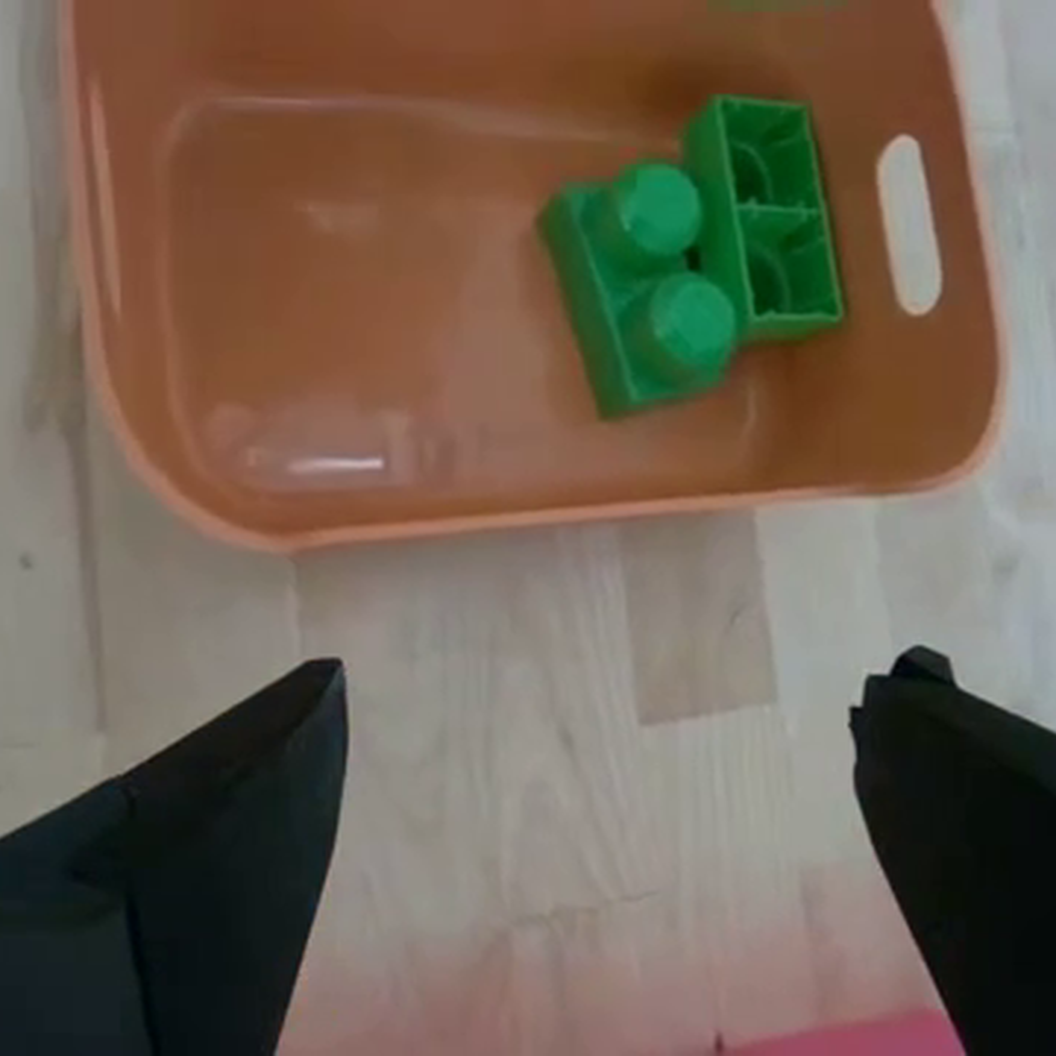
Q: What's the physical length of the small green block located at (655,318)? Roughly is fine.
A: ~59 millimetres
Q: What's the depth of the orange tray in this frame? Roughly is fine.
A: ~255 millimetres
